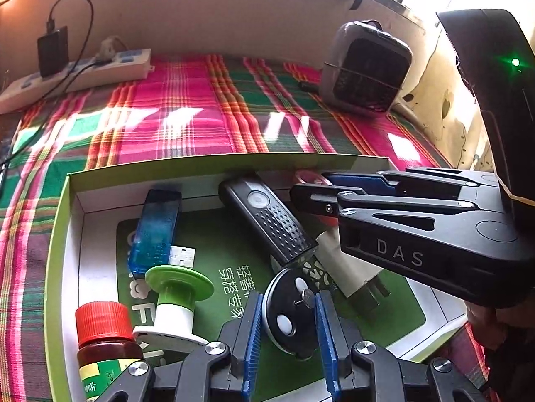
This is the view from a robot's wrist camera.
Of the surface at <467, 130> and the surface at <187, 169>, the surface at <467, 130> is higher.
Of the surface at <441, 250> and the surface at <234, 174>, the surface at <441, 250> is higher.
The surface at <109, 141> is 0.0 cm above the tabletop.
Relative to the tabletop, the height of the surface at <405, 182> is 5.7 cm.
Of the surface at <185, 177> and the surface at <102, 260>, the surface at <102, 260> is lower.
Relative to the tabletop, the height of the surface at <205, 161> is 3.2 cm.
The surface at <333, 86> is 3.2 cm above the tabletop.
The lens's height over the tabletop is 13.1 cm.
